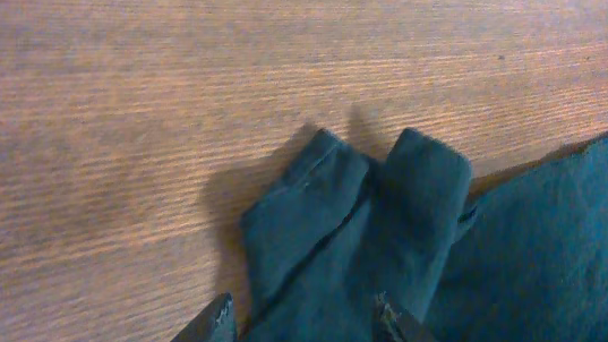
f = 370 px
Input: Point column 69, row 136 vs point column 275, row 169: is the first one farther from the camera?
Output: No.
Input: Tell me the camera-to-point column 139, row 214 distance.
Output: 128 millimetres.
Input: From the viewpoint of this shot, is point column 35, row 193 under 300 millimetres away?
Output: Yes.
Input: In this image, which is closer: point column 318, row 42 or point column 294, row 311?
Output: Point column 294, row 311.
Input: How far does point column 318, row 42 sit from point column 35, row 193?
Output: 123 millimetres.
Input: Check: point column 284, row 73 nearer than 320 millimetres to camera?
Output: Yes.
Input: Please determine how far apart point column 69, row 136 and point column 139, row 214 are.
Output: 34 millimetres.
